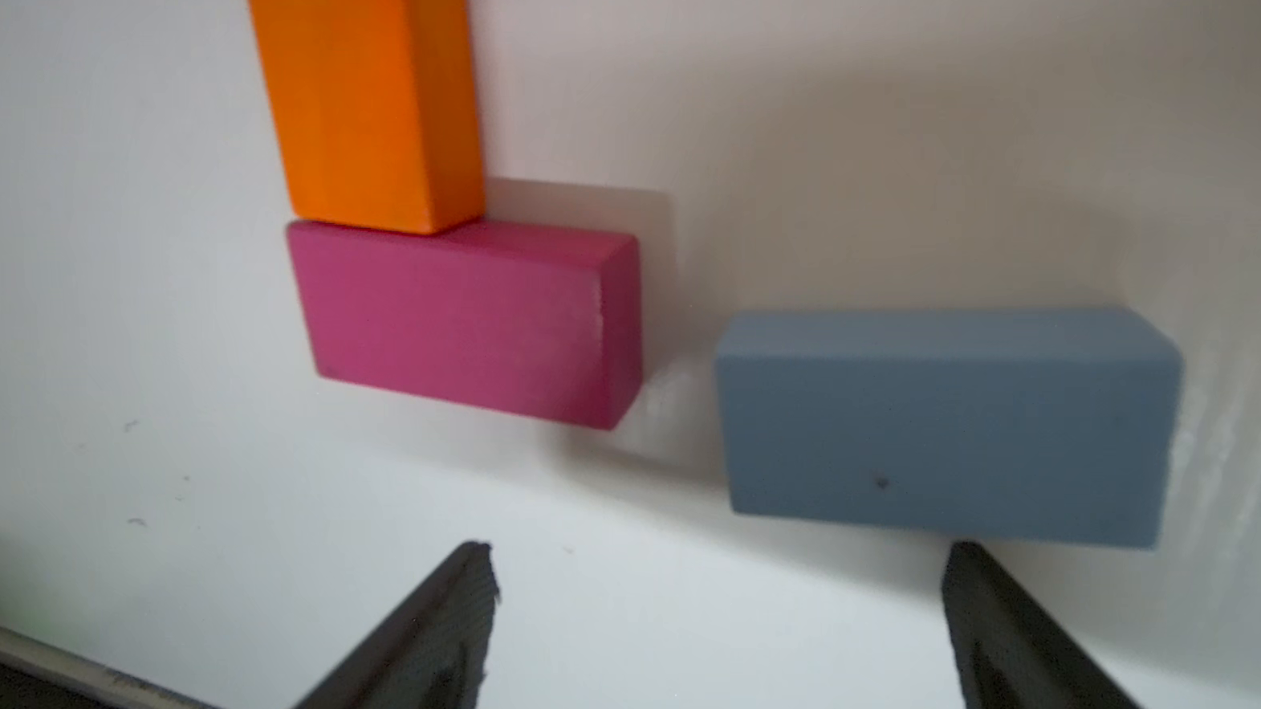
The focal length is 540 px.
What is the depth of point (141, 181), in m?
0.11
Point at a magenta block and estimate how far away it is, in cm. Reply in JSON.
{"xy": [460, 323], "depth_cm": 9.2}
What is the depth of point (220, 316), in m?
0.12
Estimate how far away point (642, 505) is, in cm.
11.0
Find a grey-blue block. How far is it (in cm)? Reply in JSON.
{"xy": [943, 425], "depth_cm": 7.6}
